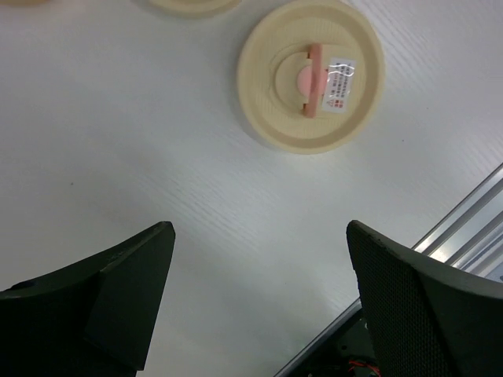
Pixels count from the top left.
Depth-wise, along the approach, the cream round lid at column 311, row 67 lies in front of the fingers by 13.7 cm.
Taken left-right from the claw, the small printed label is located 6.3 cm to the right.
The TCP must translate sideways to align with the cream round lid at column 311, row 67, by 4.0 cm to the right.
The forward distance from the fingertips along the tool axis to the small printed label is 13.9 cm.
